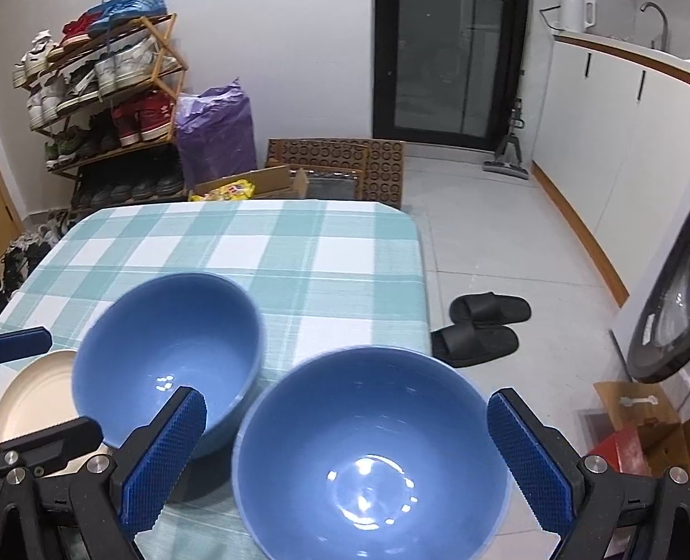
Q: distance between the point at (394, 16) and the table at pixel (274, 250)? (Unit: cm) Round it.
156 cm
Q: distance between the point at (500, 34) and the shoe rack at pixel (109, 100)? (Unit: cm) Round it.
178 cm
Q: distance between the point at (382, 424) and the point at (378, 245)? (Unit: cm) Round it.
27 cm
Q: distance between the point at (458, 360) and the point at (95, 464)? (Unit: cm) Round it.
86 cm
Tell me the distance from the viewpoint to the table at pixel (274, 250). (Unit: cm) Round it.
47 cm
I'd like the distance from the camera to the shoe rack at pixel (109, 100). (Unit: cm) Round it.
87 cm
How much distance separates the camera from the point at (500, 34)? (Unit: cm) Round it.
130 cm
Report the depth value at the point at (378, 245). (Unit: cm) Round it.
47 cm
